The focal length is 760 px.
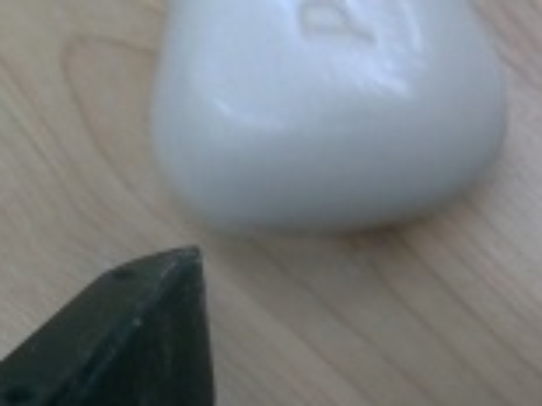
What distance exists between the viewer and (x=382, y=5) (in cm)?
10.0

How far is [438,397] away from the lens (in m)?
0.12

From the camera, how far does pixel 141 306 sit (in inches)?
3.29

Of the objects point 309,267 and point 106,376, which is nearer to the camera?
point 106,376

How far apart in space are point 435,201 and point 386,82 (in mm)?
19

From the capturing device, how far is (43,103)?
0.14 metres

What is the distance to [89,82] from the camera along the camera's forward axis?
0.14m

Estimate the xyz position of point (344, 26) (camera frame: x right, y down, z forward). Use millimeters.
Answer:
(10, -23, 100)

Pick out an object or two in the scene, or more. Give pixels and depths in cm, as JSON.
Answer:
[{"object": "soap", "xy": [319, 22], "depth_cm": 10.1}]

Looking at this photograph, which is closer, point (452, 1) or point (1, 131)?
point (452, 1)

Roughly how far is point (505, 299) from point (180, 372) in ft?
0.18

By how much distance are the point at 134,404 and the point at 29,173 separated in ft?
0.24

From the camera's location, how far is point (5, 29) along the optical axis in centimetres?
14.9

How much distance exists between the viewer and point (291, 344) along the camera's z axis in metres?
0.12

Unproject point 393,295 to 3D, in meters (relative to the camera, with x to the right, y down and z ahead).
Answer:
(0.020, 0.015, 0.122)

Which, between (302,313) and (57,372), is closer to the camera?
(57,372)

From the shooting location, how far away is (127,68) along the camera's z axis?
0.14 metres

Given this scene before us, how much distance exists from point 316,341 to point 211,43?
0.05 metres
